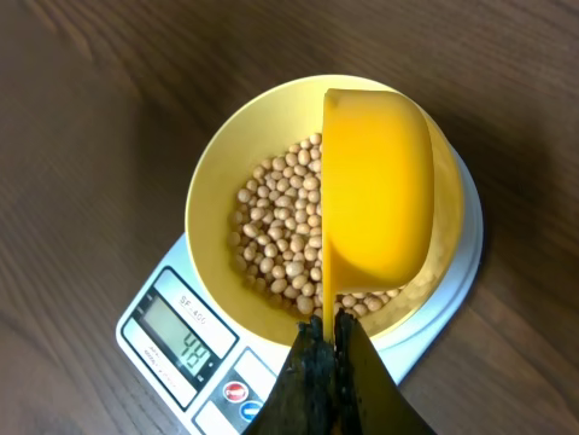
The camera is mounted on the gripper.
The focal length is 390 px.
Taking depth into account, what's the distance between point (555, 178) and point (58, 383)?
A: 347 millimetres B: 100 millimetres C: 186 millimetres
A: 347 millimetres
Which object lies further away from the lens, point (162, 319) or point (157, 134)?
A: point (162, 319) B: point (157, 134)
B: point (157, 134)
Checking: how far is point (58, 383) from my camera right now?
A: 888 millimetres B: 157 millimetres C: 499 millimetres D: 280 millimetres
D: 280 millimetres
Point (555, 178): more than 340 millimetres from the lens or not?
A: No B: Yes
A: No
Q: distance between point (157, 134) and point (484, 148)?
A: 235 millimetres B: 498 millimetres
A: 235 millimetres
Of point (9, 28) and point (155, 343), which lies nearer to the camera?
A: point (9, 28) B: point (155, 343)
B: point (155, 343)
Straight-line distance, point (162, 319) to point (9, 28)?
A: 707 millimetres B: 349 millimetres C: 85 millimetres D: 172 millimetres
B: 349 millimetres
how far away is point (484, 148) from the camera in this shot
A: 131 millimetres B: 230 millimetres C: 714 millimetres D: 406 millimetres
B: 230 millimetres
